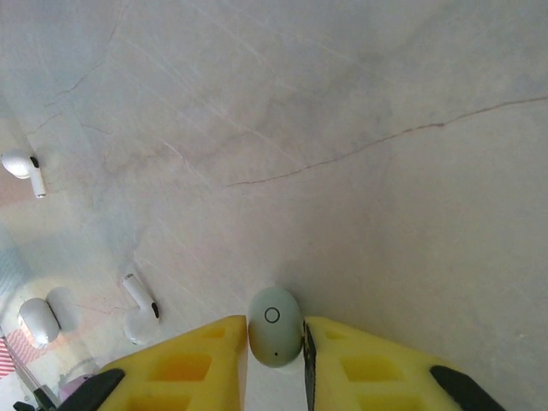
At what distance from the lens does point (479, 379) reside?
72 mm

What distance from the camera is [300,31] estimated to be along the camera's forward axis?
7.3 centimetres

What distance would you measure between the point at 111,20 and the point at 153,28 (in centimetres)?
2.4

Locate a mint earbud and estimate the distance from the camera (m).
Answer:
(274, 336), 0.084 m

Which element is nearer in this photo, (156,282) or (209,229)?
(209,229)

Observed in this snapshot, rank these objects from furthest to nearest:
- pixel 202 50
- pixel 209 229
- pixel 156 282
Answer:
pixel 156 282
pixel 209 229
pixel 202 50

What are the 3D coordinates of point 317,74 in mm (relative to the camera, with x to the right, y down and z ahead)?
(10, -29, 74)

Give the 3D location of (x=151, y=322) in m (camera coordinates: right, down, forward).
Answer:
(-0.057, 0.055, 0.160)

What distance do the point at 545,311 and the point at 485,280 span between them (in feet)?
0.033

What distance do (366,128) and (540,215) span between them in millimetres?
34

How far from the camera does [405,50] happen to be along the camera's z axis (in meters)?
0.062

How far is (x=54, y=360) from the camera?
0.395 m

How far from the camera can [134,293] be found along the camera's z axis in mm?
160

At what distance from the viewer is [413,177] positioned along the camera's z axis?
6.8 cm

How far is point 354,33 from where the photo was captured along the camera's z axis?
2.61 inches

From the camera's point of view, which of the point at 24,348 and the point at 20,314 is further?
the point at 24,348

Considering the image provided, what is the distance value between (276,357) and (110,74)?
0.380 feet

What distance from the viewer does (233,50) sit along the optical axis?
0.086 metres
